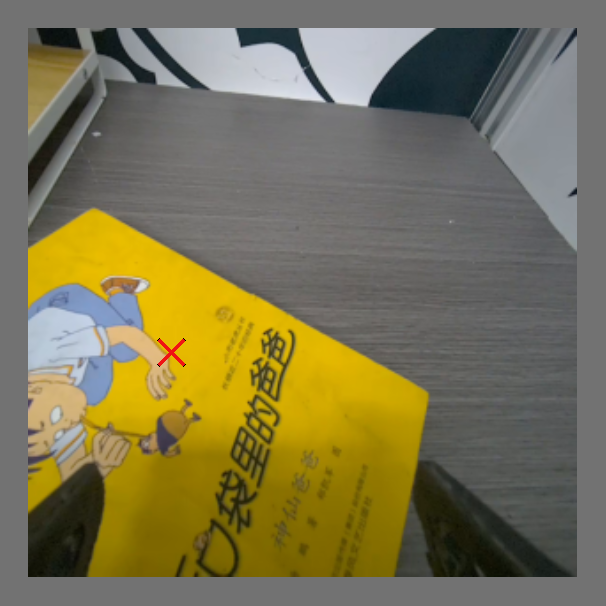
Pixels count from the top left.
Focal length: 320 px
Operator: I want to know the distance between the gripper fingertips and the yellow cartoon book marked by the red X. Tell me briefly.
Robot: 7.4 centimeters away.
